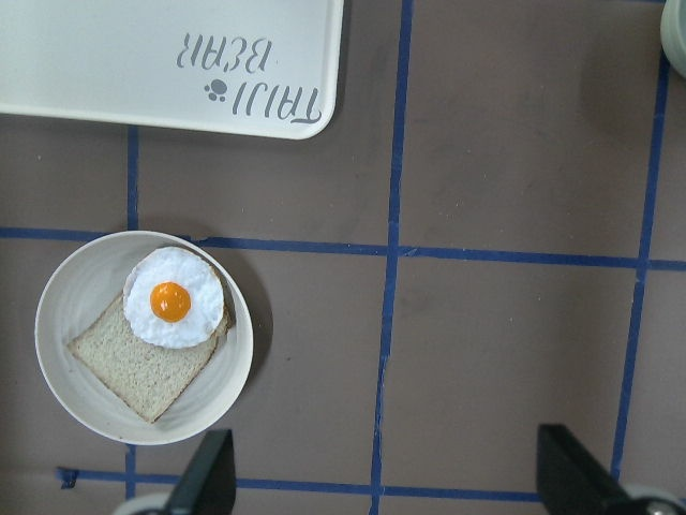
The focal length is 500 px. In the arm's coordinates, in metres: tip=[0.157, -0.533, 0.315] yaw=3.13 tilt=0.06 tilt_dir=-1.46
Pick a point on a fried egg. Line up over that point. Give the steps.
Fried egg: pixel (173, 289)
Where the gripper would land: (361, 306)
Error right in the picture ≈ -0.167 m
Error up in the picture ≈ 0.022 m
Picture right, in the arm's axes = (cos(yaw), sin(yaw)) = (cos(3.13), sin(3.13)) = (-1.000, 0.012)
Picture up, in the arm's axes = (-sin(yaw), cos(yaw)) = (-0.012, -1.000)
Move = error right × picture right + error up × picture up = -0.167 × (-1.000, 0.012) + 0.022 × (-0.012, -1.000) = (0.167, -0.024) m
Goal = tip + move = (0.157, -0.533) + (0.167, -0.024) = (0.324, -0.557) m
Length of the move = √(0.167² + (-0.024)²) = 0.169 m
Lined up already (within 0.02 m)? 0.169 ≥ 0.02, so no
